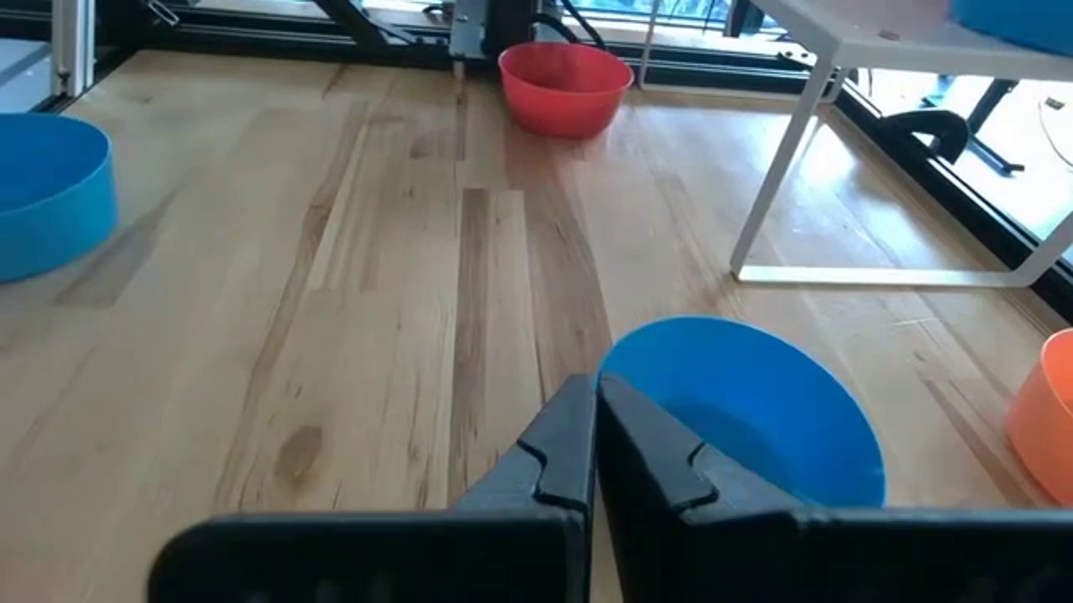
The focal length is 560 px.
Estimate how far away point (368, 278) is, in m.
0.33
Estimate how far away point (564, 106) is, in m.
0.45
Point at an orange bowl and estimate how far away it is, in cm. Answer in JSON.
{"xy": [1041, 412], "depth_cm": 26.3}
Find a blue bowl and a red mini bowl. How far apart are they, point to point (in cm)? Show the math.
Blue bowl: pixel (728, 377), depth ~ 27.8 cm
Red mini bowl: pixel (549, 64), depth ~ 52.7 cm
Difference across the image ~ 28.0 cm
Depth difference = 52.7 - 27.8 = 24.9 cm
Distance = sqrt(difference across the image**2 + depth difference**2) = sqrt(28.0**2 + 24.9**2) = 37.5 cm
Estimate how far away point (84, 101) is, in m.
0.45
